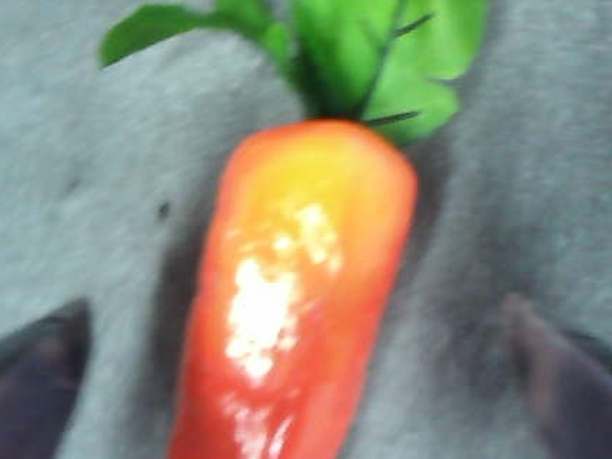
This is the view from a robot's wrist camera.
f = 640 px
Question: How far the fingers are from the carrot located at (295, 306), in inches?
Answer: 0.6in.

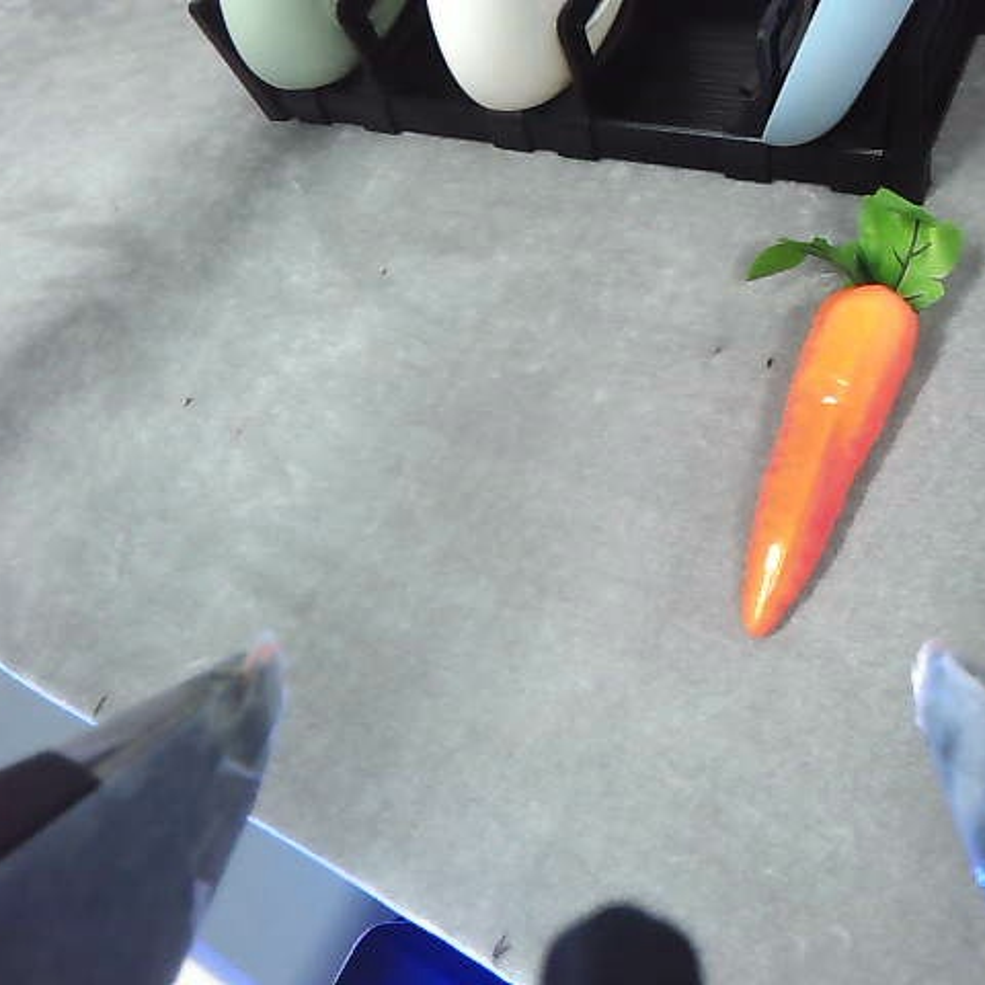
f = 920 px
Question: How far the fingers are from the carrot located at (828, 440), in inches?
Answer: 9.0in.

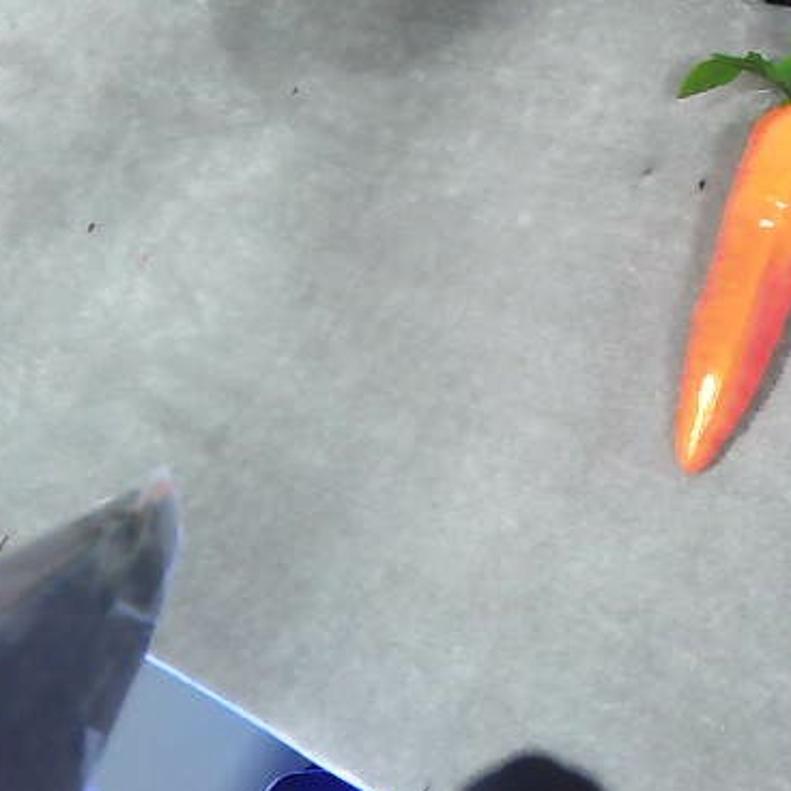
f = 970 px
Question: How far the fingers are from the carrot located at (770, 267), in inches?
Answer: 9.0in.

